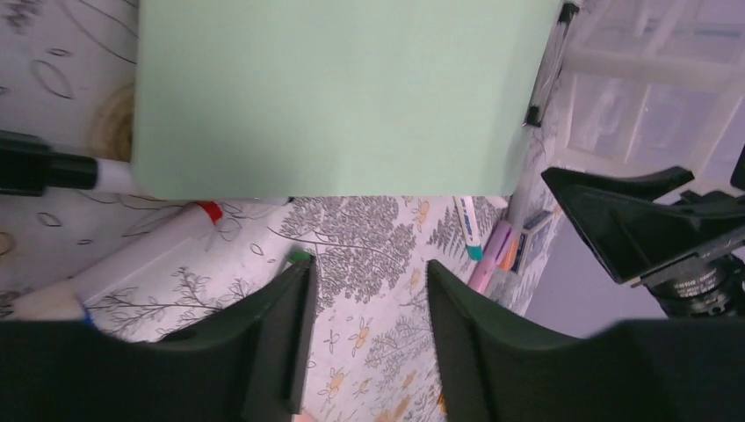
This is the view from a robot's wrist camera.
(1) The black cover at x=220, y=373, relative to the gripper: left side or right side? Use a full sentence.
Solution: To line up with the black cover at x=220, y=373, the gripper must shift left.
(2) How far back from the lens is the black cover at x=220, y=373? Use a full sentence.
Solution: The estimated depth of the black cover at x=220, y=373 from the camera is 0.06 meters.
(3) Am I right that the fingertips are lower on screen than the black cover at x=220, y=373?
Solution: No.
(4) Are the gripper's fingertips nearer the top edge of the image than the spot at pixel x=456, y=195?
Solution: No.
